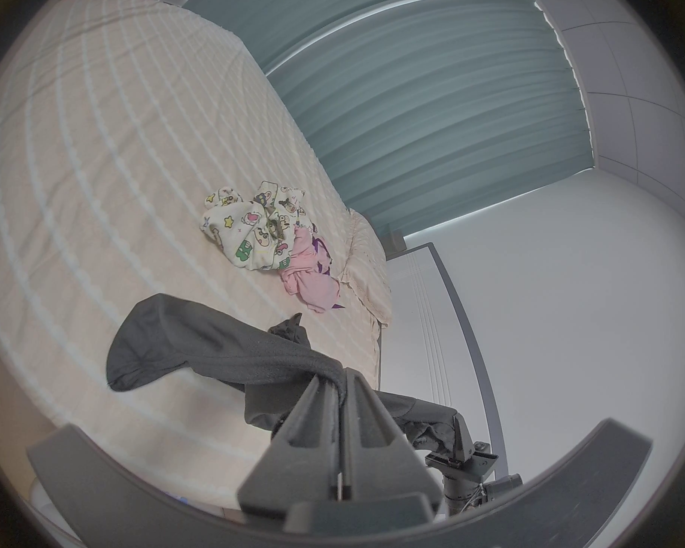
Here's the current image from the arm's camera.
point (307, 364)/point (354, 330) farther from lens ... point (354, 330)
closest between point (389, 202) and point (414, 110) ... point (414, 110)
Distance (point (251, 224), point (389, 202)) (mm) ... 1433
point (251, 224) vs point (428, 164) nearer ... point (251, 224)
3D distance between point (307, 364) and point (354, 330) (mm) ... 728
